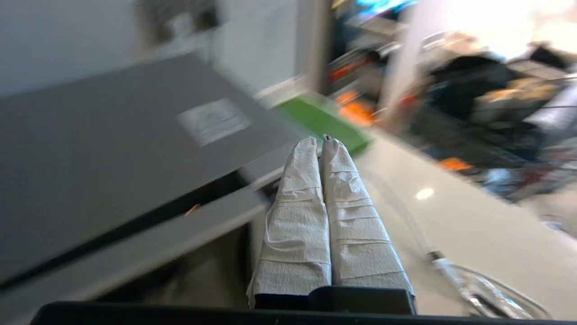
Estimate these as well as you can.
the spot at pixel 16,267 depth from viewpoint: 21.9 cm.
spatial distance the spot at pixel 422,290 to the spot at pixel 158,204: 45.2 cm.
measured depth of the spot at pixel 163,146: 32.6 cm.
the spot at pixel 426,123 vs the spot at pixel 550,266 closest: The spot at pixel 550,266.
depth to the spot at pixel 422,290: 49.3 cm.
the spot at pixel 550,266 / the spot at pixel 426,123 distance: 62.6 cm.
